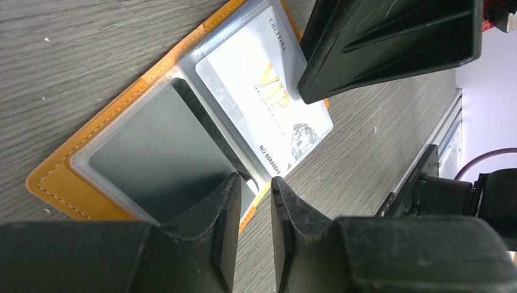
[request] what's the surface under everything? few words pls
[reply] grey-brown wood-grain surface
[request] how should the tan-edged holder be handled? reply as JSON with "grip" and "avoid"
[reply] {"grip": "hold it lightly by the stitched tan edge, keeping it flat", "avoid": "pressing fingertips hard into the clear pockets or bending the holder"}
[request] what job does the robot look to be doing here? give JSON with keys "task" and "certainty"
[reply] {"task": "handling a white card at a tan holder with clear pockets, either inserting it or taking it out", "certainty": "medium"}
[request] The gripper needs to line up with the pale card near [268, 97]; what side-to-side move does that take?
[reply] right 0.8 cm
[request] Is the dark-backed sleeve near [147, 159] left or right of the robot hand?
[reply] left
